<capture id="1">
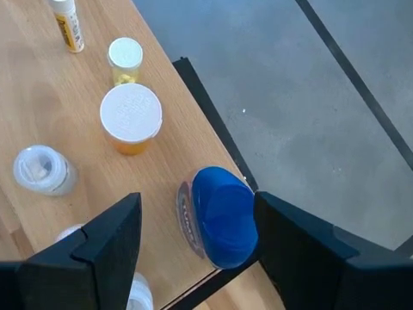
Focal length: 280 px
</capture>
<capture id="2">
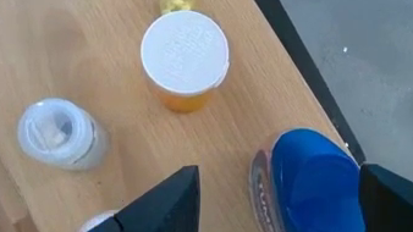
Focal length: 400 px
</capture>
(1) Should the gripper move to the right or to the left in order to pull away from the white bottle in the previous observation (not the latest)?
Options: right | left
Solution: right
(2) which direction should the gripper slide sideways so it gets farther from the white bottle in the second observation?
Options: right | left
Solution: right
